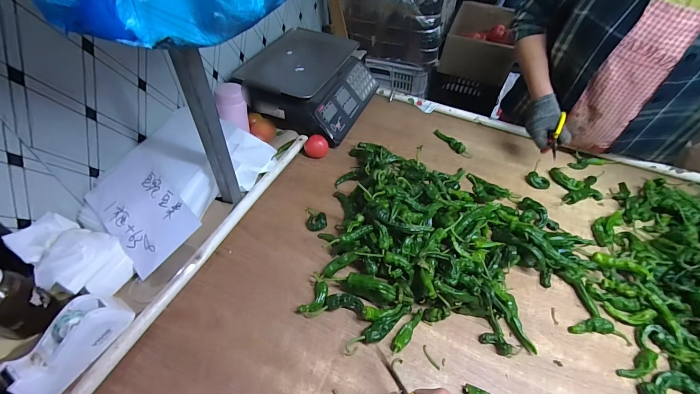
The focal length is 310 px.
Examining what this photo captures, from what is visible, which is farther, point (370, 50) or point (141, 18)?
point (370, 50)

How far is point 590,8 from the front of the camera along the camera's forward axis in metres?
0.640

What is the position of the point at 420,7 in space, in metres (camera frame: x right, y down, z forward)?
(0.247, -0.666, 1.099)

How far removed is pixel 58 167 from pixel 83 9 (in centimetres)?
39.0

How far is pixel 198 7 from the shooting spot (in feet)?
1.079

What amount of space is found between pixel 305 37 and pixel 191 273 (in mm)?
771

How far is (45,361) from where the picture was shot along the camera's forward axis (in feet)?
1.403

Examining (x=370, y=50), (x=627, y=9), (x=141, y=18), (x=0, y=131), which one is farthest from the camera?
(x=370, y=50)

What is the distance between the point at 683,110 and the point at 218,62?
111.0cm

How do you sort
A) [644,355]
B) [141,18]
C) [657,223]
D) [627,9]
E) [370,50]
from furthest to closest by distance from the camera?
[370,50] > [657,223] > [627,9] > [644,355] > [141,18]

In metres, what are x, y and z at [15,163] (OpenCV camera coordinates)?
(-0.519, -0.052, 0.484)

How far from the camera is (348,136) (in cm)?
87.0

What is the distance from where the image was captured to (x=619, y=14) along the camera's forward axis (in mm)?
605

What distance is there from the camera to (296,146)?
0.812 metres

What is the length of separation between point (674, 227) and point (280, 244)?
0.832 metres

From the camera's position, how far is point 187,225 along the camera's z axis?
56.7 centimetres

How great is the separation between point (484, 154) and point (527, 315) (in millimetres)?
455

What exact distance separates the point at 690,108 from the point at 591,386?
2.115 ft

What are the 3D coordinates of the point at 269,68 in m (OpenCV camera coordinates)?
(-0.220, -0.354, 0.857)

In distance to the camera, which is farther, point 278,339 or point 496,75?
point 496,75

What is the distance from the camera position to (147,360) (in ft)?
1.577

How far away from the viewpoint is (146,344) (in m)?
0.497
